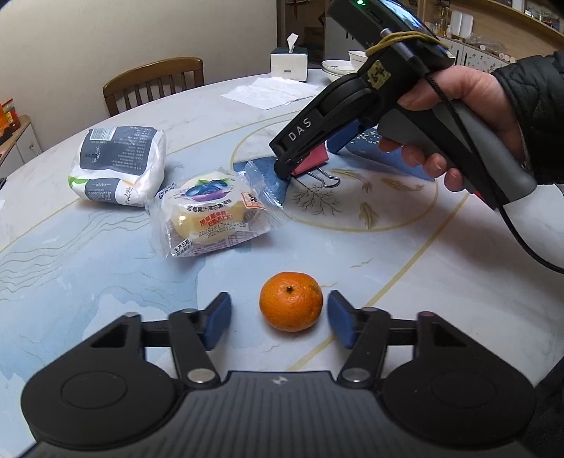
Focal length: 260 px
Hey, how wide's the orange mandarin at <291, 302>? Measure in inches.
Around 1.4 in across.
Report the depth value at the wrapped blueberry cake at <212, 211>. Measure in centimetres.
The depth is 17.6 cm.
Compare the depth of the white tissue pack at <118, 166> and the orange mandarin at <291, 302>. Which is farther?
The farther one is the white tissue pack.
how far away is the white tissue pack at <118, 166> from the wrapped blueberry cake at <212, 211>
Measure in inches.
That's roughly 6.0 in.
